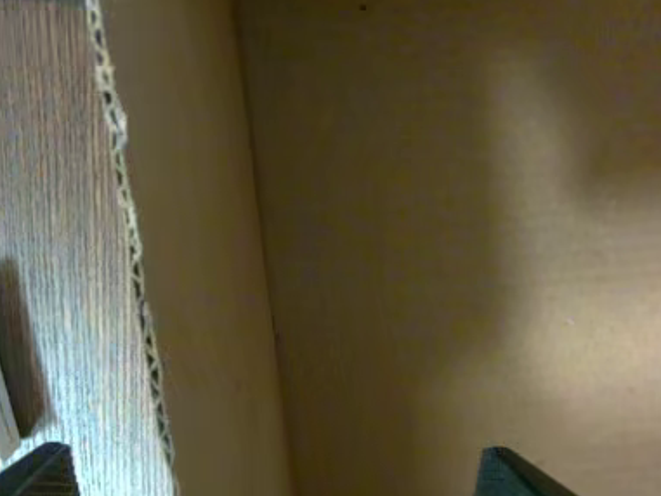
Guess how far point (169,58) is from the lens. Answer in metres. Approx. 0.087 metres.
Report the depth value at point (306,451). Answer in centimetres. Approx. 16.6 centimetres.
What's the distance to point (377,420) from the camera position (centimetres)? Approx. 16.6 centimetres.
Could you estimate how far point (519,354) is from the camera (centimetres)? Approx. 16.5 centimetres.
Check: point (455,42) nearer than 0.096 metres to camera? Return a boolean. False
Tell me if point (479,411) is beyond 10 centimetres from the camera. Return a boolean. True
